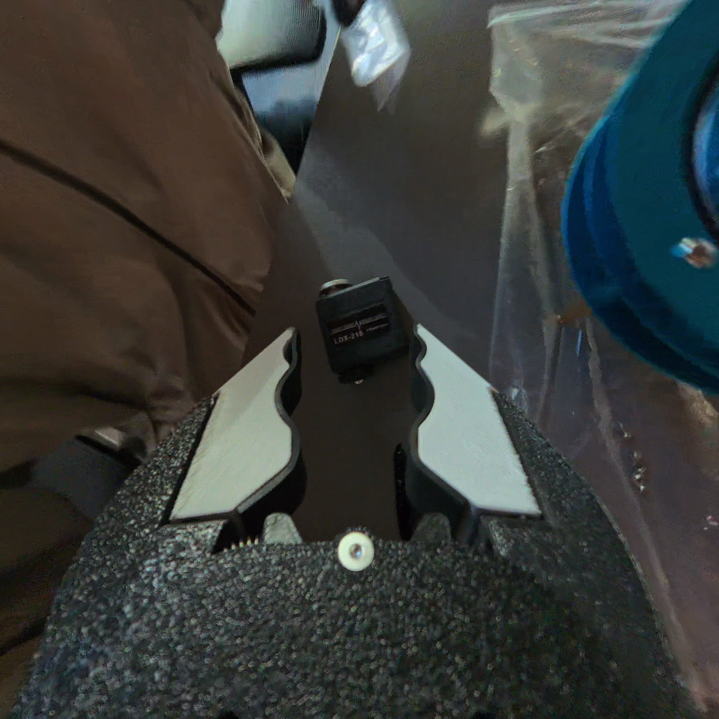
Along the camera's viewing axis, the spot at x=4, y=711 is 0.15 meters out.
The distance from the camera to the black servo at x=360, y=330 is 0.15 meters.
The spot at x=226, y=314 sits 0.28 meters from the camera.
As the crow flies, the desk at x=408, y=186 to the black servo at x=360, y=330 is 0.09 meters.
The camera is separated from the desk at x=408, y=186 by 0.17 meters.
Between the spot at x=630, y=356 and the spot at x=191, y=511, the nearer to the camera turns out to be the spot at x=191, y=511.
